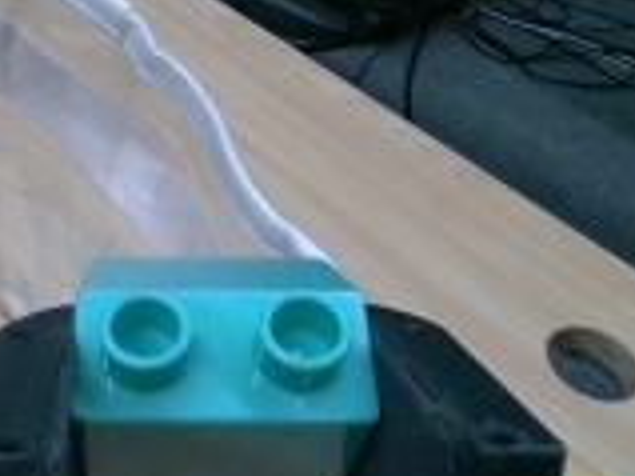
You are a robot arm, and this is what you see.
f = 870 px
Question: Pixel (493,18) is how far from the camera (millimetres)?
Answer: around 2147 mm

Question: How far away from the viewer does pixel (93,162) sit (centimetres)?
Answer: around 30.6 cm

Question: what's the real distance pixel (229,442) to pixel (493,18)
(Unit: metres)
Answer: around 2.158 m

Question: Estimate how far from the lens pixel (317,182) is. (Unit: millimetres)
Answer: around 547 mm

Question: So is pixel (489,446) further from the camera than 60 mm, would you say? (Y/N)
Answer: Y

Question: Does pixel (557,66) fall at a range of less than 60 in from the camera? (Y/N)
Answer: N

